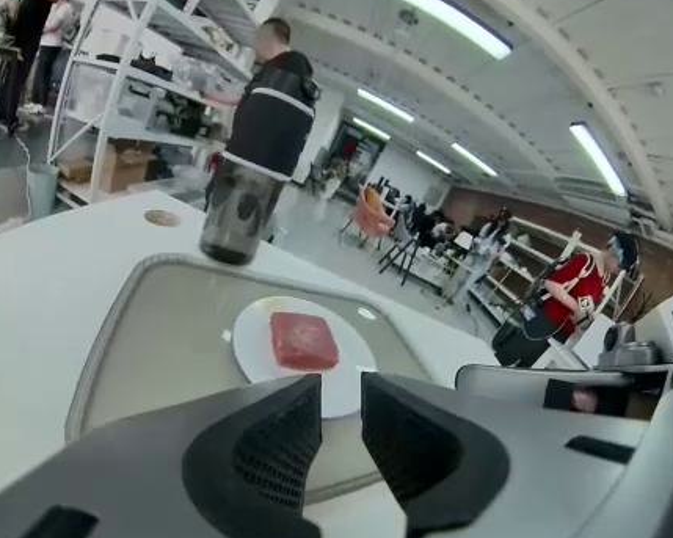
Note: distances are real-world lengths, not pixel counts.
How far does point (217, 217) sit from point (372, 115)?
17.097 feet

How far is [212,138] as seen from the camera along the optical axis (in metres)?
2.290

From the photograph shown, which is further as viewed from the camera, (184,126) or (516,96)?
(516,96)

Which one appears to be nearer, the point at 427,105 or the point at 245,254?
the point at 245,254

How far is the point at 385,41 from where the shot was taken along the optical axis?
8.188 ft

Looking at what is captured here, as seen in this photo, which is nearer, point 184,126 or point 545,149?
point 184,126

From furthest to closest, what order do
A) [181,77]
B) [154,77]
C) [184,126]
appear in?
[184,126], [181,77], [154,77]

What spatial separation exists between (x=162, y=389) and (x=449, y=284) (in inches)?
159.50

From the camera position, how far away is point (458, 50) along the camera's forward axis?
1.967 m

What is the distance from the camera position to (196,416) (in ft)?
0.212

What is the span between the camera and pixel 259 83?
224 millimetres

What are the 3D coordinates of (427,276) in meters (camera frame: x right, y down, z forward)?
(1.459, 0.136, 3.678)

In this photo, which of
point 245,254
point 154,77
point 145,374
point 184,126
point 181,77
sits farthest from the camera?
point 184,126

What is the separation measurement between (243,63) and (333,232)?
2.747 m

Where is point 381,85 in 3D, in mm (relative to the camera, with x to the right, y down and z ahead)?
(851, -3456, 3718)

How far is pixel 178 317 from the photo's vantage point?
0.648 ft

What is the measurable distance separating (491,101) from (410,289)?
2.989 m

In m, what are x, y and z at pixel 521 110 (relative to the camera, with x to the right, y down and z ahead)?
(2.494, -2.103, 2.307)

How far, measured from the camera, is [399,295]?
2797mm

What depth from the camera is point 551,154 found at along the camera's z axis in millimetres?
2725

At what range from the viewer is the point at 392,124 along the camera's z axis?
14.206ft

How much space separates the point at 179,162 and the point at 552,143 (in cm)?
505.0

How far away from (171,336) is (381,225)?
11.622ft
